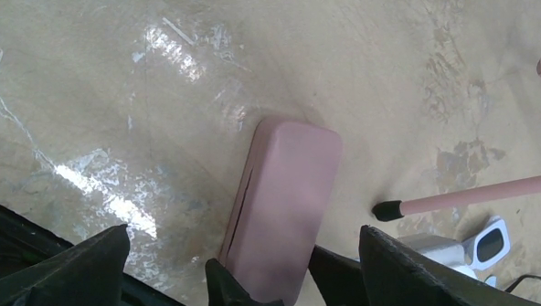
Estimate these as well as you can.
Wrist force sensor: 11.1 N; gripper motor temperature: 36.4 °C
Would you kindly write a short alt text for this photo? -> Black gripper fingers beside a pink, rounded box-like object, with a black-tipped pink rod to the right.
How much more depth does the case @ (243,233) have than point (400,262), in centimeters? -> Approximately 19.5 centimeters.
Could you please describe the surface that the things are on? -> They are on a shiny, greyish-beige surface with scuffs, scratches and worn patches.
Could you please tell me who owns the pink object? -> Sorry, the photo can't show that.
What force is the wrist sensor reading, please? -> The wrist force sensor is reading 11.1 N.
